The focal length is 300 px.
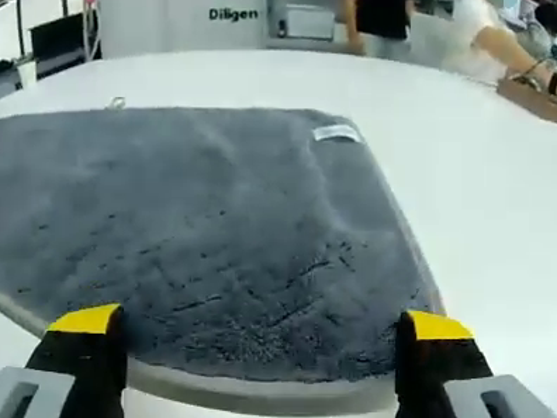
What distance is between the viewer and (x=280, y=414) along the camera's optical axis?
0.103m

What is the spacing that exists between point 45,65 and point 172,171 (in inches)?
109.05

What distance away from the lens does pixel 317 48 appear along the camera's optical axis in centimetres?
208.4

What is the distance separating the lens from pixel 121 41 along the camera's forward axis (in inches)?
88.96

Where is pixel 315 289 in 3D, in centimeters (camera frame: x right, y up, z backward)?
(2.0, -4.2, -15.2)

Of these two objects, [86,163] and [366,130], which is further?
[366,130]

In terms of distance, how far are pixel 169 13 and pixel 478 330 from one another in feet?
9.964

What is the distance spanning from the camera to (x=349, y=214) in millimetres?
204

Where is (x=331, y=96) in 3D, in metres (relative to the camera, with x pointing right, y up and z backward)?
(0.092, 0.187, -0.472)

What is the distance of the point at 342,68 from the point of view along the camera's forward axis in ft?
2.391

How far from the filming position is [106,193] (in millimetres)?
212

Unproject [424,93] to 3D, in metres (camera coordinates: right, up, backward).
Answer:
(0.326, 0.242, -0.563)

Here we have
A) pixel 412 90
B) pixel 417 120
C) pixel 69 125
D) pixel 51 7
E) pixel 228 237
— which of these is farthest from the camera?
pixel 51 7

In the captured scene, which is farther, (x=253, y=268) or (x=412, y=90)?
(x=412, y=90)

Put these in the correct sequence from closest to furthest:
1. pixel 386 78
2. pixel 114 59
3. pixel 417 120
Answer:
pixel 417 120 → pixel 386 78 → pixel 114 59

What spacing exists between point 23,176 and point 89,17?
290.8 cm

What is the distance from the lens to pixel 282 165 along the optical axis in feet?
0.847

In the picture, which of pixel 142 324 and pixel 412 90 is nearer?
pixel 142 324

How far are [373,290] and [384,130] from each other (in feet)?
0.856

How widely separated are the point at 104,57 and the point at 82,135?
9.346ft

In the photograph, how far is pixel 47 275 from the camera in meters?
0.138

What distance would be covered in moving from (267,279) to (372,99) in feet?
1.409

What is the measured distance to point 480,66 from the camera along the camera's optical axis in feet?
2.984
